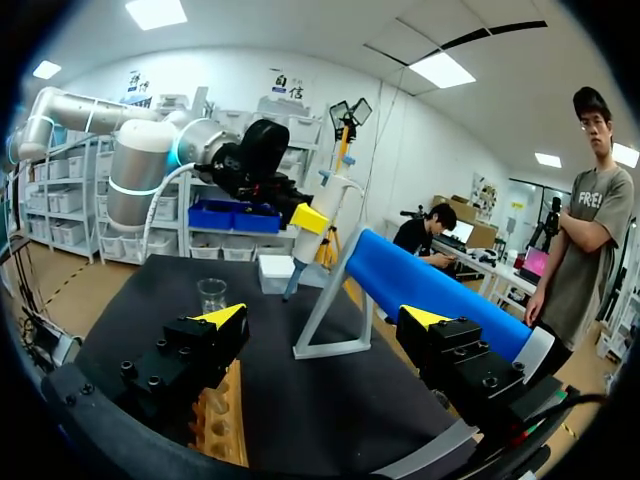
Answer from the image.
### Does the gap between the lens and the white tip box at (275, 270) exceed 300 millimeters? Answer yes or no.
Yes.

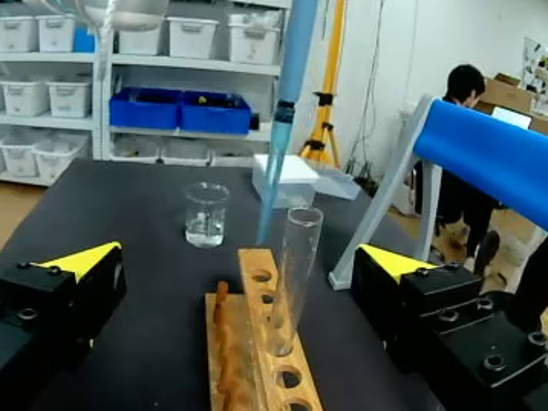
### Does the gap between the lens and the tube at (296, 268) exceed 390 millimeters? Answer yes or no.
No.

